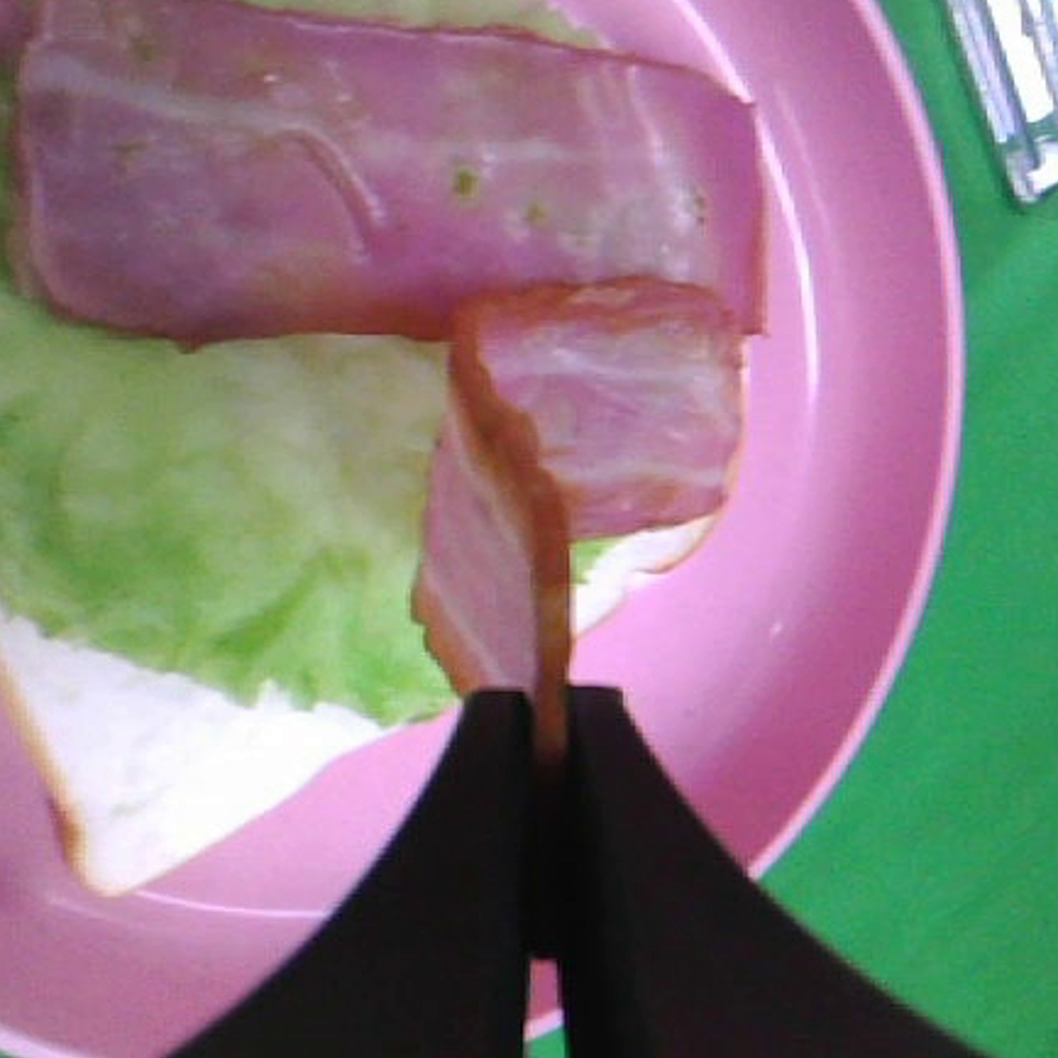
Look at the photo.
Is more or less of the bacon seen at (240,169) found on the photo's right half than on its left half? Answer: Less
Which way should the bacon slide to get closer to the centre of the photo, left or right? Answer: Right
